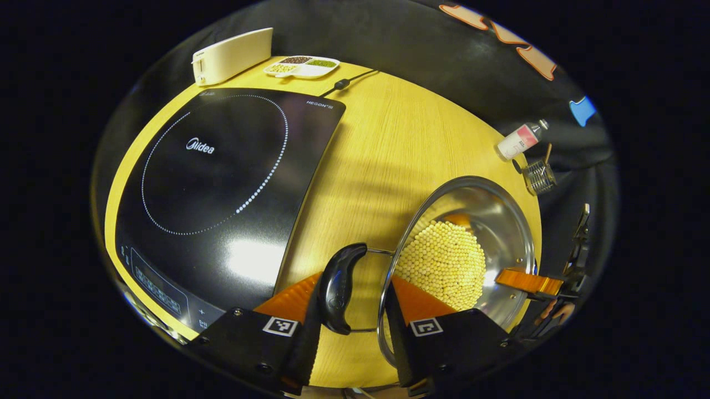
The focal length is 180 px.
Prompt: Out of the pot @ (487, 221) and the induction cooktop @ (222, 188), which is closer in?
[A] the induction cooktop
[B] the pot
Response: [A]

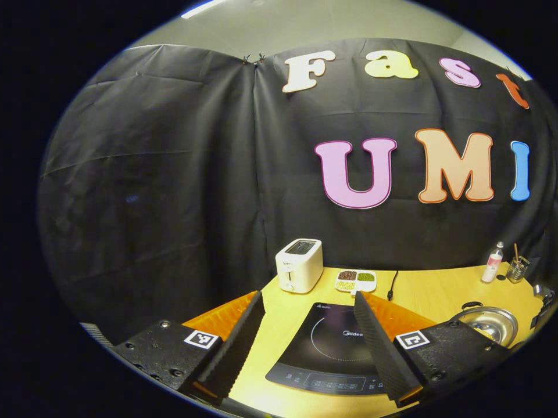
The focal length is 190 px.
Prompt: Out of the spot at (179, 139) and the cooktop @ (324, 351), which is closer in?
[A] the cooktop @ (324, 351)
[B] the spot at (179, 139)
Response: [A]

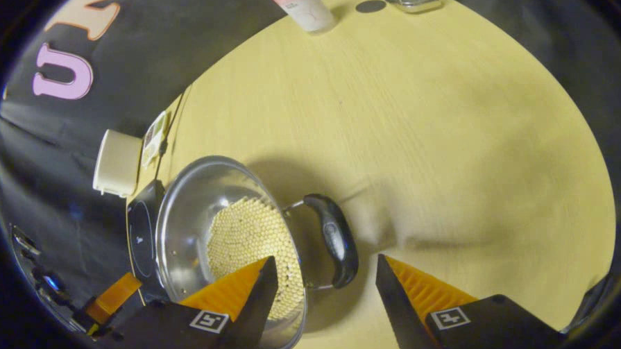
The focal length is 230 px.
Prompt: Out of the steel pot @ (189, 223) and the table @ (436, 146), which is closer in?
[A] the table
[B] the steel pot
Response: [A]

